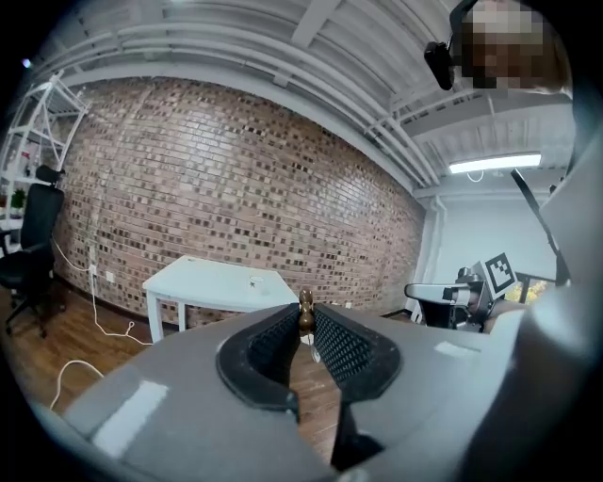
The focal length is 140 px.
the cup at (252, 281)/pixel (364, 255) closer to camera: the cup at (252, 281)
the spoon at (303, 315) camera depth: 0.10 m
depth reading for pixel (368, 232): 1.76 m
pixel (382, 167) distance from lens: 1.82 m
